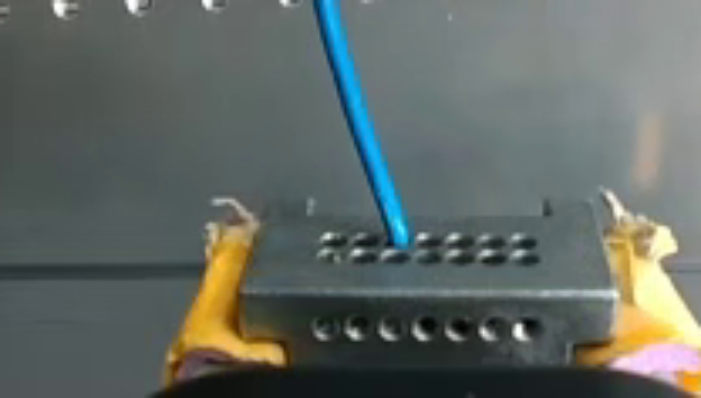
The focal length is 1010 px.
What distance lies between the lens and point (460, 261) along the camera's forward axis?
0.119 metres

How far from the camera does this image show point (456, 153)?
0.246 m

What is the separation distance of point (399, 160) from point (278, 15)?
1.86 inches

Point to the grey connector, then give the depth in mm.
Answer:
[422, 258], 120 mm

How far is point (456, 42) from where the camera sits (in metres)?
0.243

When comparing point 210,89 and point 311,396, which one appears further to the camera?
point 210,89

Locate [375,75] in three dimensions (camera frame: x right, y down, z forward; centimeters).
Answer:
(0.6, -3.0, 24.9)

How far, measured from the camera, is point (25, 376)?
0.293 metres

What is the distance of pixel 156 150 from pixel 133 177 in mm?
10

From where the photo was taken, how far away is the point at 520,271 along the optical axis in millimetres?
116

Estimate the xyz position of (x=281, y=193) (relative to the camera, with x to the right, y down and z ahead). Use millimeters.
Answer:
(-18, -1, 261)

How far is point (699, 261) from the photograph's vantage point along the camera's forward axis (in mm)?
235

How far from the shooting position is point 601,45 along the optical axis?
233 mm

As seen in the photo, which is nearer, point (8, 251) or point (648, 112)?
point (648, 112)

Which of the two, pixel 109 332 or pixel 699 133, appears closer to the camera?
pixel 699 133

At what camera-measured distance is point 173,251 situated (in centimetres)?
27.3

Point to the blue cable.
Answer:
(338, 38)

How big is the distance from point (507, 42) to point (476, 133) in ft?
0.075
